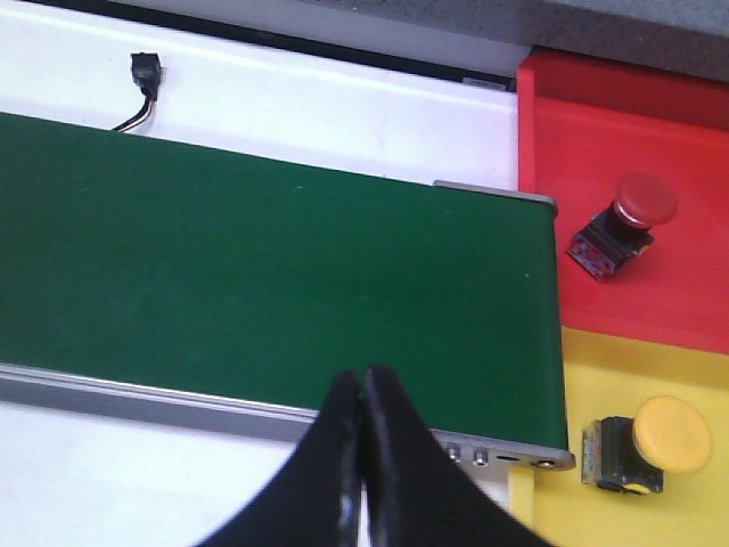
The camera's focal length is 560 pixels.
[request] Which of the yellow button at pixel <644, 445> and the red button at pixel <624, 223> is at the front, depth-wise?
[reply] The yellow button
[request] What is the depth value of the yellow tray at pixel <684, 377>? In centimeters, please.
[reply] 36.6 cm
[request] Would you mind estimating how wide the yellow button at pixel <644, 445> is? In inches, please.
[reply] 1.5 in
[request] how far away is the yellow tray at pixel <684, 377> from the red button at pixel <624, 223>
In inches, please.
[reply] 4.2 in
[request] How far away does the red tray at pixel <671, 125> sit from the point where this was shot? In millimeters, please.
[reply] 492 mm
